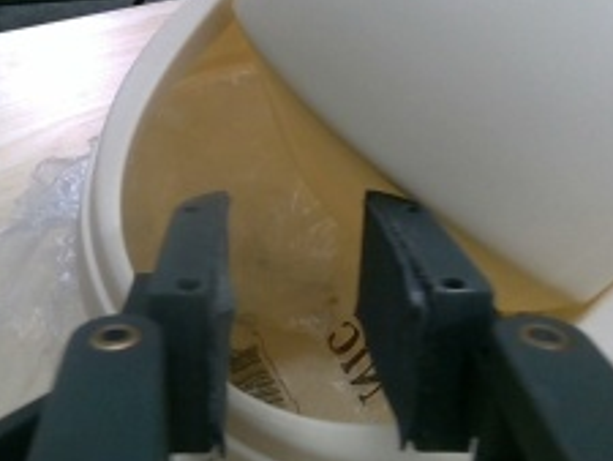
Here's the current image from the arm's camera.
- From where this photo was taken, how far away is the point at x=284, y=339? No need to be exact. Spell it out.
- twenty-seven centimetres
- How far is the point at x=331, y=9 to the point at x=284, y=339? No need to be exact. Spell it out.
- eighteen centimetres
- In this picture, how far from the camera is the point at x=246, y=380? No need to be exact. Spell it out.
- twenty-five centimetres
